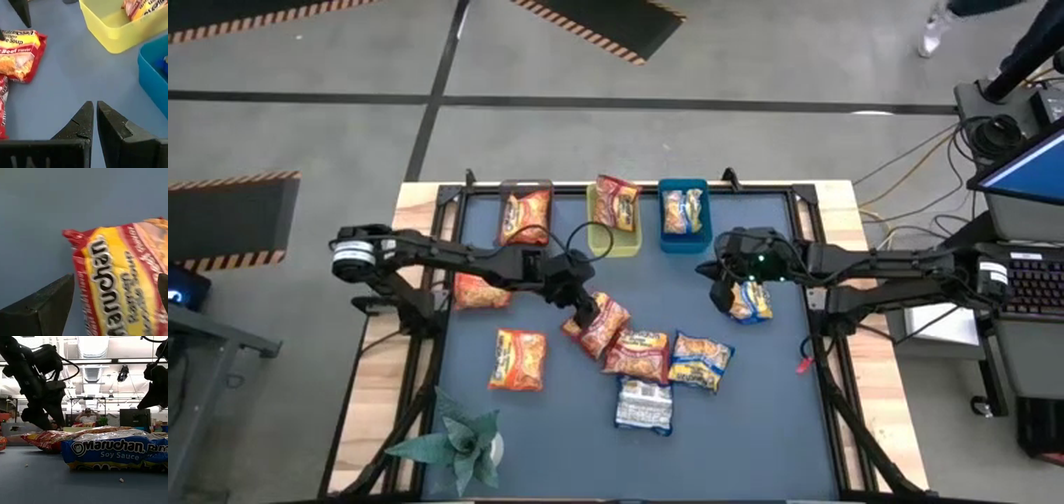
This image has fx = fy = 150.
Query: Depth of the red packet seen at column 125, row 280 from the viewer? (Unit: cm) Round it. Write numbers in words.
Result: eleven centimetres
